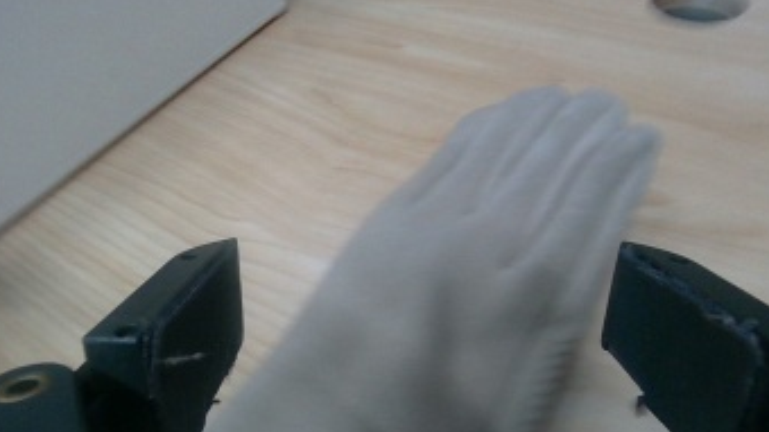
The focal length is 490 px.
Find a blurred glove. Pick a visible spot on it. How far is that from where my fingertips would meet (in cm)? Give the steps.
Where the fingertips would meet: at (413, 277), depth ≈ 11.2 cm
Blurred glove: at (462, 326), depth ≈ 16.8 cm
Ahead = object depth − fingertip depth = 16.8 − 11.2 = 5.6 cm
Right of the fingertips ≈ 2.1 cm
Down from the fingertips ≈ 2.0 cm
Distance = √(ahead² + right² + down²) = √(5.6² + 2.1² + 2.0²) = 6.3 cm
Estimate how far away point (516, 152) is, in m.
0.212
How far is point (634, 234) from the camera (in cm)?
19.4
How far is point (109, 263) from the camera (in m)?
0.222
